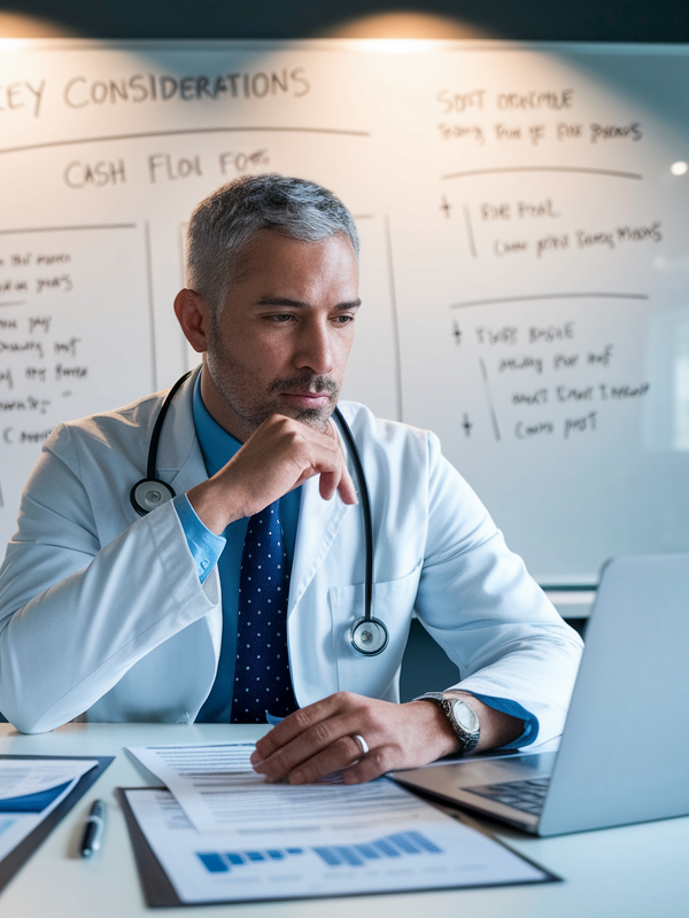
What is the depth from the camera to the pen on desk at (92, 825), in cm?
74.8
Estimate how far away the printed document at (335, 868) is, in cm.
69.4
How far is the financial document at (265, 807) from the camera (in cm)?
85.1
